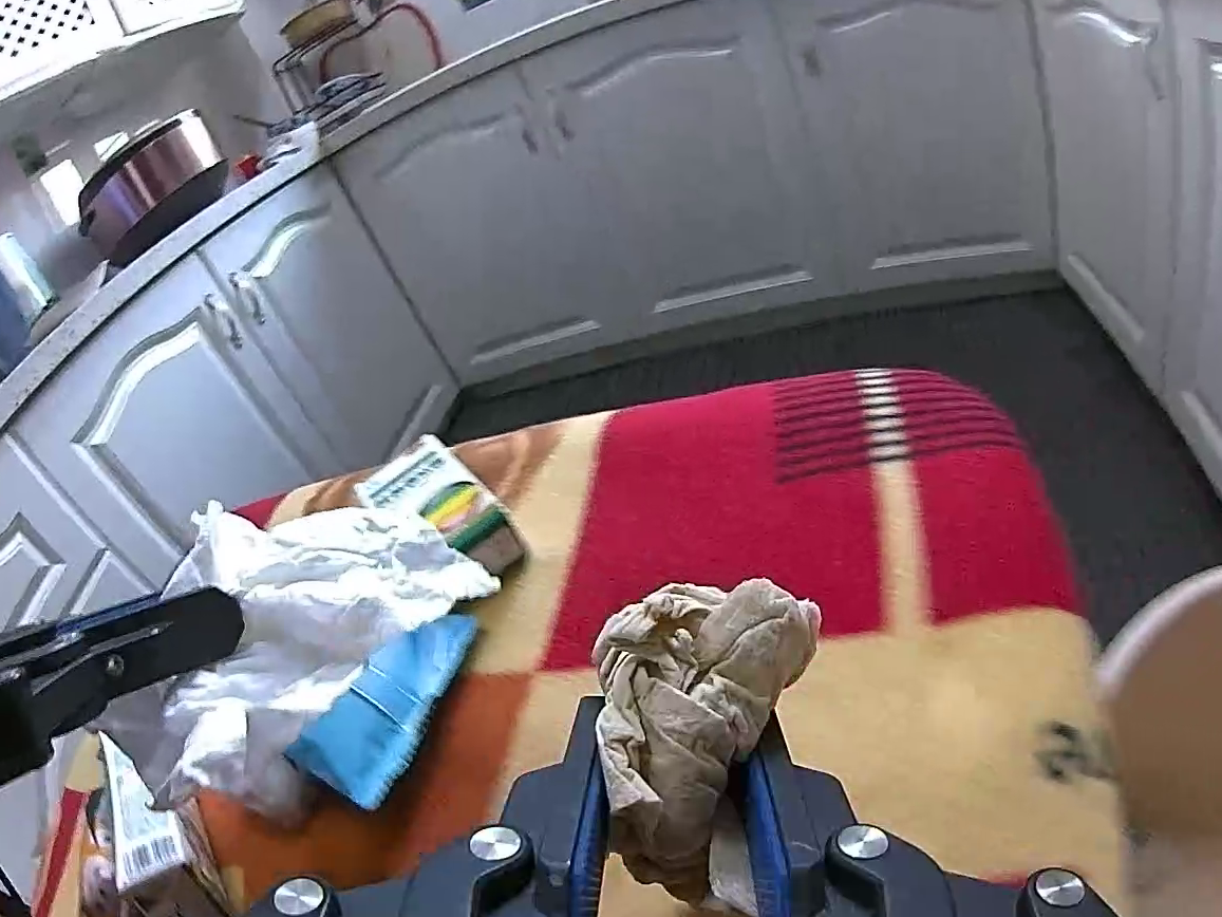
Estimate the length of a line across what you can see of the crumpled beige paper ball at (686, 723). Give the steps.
Actual span ≈ 5.5 cm
Edges: (648, 885), (719, 588)
Apparent span = sqrt((719 - 648)^2 + (885 - 588)^2) = 305 px
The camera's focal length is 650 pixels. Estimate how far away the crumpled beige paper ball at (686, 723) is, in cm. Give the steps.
Depth = focal length * actual span / apparent span = 650 * 5.5 / 305 = 11.7 cm
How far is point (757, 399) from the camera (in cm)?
29.4
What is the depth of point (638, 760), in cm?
10.0
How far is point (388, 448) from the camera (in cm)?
121.0
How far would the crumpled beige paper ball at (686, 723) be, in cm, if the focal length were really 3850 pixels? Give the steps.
Depth = focal length * actual span / apparent span = 3850 * 5.5 / 305 = 69.4 cm
